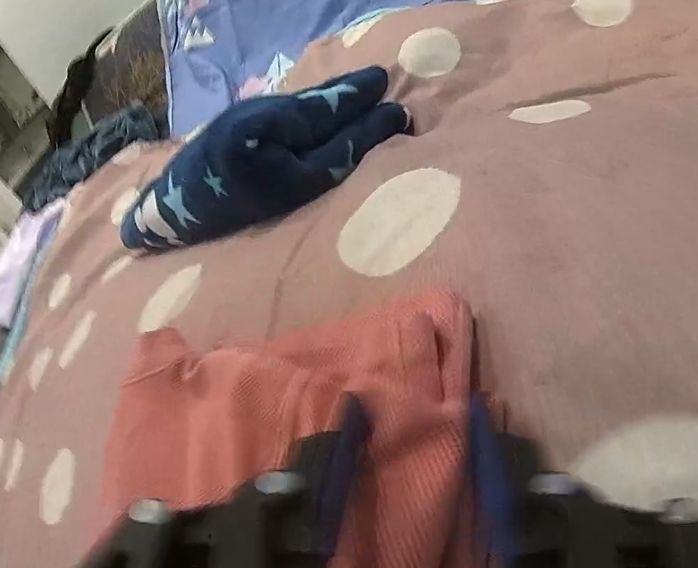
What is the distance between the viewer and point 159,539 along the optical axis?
66mm

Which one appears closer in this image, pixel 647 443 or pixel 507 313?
pixel 647 443

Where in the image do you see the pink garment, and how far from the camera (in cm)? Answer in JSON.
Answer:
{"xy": [289, 409], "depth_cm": 14.5}

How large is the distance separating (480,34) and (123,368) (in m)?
0.460

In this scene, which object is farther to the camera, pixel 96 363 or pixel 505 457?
pixel 96 363

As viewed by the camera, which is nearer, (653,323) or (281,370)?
(653,323)

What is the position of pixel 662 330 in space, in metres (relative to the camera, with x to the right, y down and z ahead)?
(0.095, 0.014, 0.104)

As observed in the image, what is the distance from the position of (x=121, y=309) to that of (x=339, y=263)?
0.258 m

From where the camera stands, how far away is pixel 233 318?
23.9 centimetres

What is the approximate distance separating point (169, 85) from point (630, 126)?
3.525 feet

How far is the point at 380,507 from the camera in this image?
0.100 meters

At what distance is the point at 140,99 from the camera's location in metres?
1.070

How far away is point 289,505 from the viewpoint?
80 millimetres

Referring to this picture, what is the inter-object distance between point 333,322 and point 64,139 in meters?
1.634

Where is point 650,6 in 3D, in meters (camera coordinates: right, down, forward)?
(0.286, -0.286, 0.278)

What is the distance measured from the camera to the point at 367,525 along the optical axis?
3.86 inches

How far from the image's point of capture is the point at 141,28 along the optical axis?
96.8 centimetres

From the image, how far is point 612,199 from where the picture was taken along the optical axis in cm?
14.7
